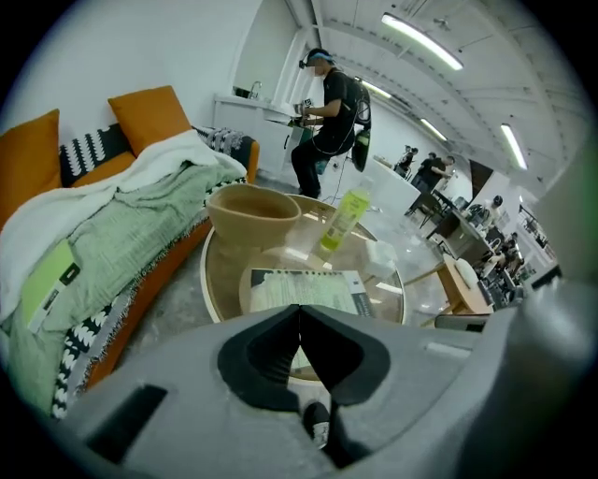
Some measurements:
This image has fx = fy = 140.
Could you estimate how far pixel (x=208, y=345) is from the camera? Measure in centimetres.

5.1

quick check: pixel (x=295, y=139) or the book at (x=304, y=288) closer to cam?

book at (x=304, y=288)

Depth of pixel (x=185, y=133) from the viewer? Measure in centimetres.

53.6

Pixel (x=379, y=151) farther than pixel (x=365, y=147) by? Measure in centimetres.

282.4

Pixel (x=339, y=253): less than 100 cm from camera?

yes

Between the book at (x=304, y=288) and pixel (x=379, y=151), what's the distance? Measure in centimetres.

545.6

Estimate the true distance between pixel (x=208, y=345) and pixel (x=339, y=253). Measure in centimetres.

39.2

